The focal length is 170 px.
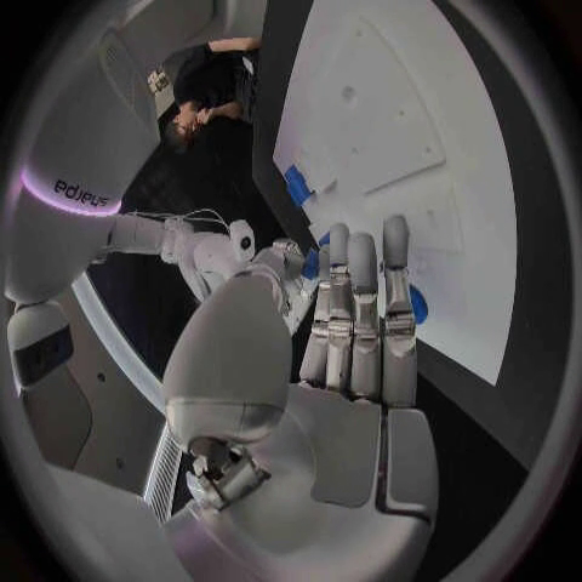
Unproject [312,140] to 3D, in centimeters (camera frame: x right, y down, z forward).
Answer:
(2.6, -16.7, 18.8)

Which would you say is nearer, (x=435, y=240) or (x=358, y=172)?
(x=435, y=240)

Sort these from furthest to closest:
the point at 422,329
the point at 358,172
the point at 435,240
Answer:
the point at 422,329 > the point at 358,172 > the point at 435,240

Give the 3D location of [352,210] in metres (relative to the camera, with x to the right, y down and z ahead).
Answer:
(0.085, -0.094, 0.218)

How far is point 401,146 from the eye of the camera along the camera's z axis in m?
0.096

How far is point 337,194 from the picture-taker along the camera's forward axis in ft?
0.740

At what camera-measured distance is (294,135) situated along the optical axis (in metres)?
0.214

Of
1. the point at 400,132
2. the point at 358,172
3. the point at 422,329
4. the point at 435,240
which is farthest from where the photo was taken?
the point at 422,329

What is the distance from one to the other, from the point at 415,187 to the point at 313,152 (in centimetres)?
14.7

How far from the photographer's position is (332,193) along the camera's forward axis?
0.235m

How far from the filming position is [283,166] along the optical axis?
0.310 m

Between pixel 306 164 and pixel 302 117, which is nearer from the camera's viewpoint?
pixel 302 117

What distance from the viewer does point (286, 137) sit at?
0.234m

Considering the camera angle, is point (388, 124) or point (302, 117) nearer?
point (388, 124)

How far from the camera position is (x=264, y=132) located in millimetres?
291

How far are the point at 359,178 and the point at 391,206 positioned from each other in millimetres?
45

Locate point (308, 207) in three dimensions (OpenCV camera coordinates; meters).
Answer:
(0.033, -0.149, 0.347)

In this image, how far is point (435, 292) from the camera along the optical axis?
0.153 metres

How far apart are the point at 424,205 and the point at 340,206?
144 millimetres

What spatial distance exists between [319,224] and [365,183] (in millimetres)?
185

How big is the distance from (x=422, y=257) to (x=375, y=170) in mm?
92

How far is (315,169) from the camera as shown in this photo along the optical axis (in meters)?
0.218
